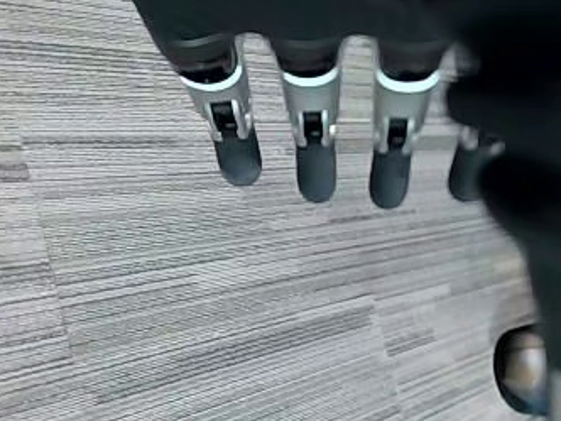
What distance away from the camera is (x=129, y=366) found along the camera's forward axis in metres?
0.609

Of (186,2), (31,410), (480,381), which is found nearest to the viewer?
(186,2)

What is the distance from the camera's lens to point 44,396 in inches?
22.51

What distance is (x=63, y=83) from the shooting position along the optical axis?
668 millimetres

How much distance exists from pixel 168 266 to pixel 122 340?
96 millimetres

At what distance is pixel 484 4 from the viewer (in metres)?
0.059

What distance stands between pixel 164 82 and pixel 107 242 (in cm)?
21.2

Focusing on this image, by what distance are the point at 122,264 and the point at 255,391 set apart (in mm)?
213

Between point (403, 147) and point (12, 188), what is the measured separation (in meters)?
0.545

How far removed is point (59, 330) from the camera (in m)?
0.595

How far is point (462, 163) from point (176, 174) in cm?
54.7

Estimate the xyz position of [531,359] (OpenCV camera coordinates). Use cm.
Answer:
(42.9, 25.5, 82.8)

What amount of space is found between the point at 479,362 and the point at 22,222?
2.122ft

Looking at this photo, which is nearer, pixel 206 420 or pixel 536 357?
pixel 206 420

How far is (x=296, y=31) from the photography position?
104mm

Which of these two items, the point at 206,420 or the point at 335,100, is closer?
the point at 335,100

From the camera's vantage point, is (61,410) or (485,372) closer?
(61,410)

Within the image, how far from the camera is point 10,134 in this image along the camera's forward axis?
632 millimetres

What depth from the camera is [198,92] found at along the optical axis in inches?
6.06

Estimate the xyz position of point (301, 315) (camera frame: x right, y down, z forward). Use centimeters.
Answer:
(2.7, 13.9, 70.1)

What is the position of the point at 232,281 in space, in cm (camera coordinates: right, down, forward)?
(-5.8, 8.9, 67.8)

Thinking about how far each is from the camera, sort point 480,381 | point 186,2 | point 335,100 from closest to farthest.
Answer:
point 186,2 < point 335,100 < point 480,381

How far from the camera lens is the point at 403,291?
0.775m
